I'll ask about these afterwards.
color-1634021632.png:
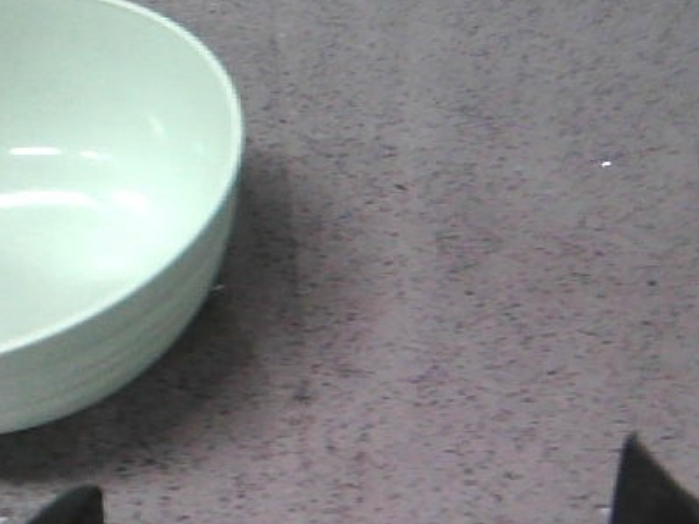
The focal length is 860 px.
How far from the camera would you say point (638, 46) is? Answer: 50.1 centimetres.
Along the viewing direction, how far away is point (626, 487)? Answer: 10.8 centimetres.
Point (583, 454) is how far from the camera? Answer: 32.4 centimetres.
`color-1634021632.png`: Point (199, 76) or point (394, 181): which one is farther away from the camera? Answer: Point (394, 181).
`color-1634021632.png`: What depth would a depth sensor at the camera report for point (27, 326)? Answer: 34.8 centimetres.
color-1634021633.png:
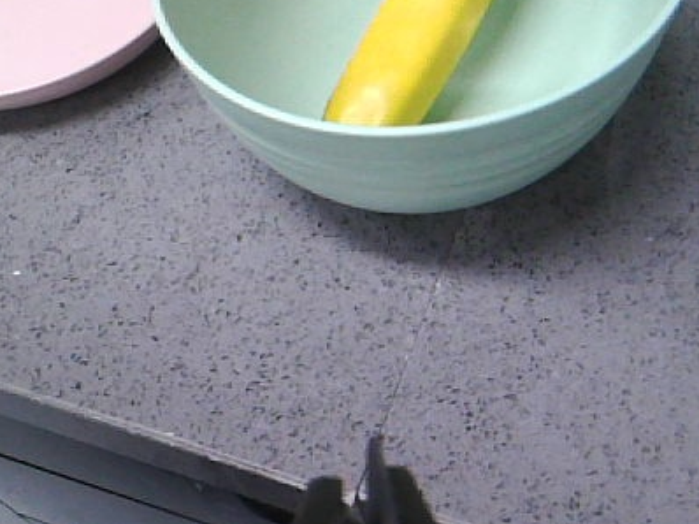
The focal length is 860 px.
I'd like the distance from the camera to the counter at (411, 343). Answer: 33.2 centimetres.
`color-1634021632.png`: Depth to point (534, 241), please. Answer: 39.8 centimetres.
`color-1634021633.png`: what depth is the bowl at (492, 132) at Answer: 26.7 centimetres.
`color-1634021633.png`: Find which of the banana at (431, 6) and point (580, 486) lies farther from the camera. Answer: The banana at (431, 6).
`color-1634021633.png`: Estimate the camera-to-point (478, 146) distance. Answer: 27.3 centimetres.
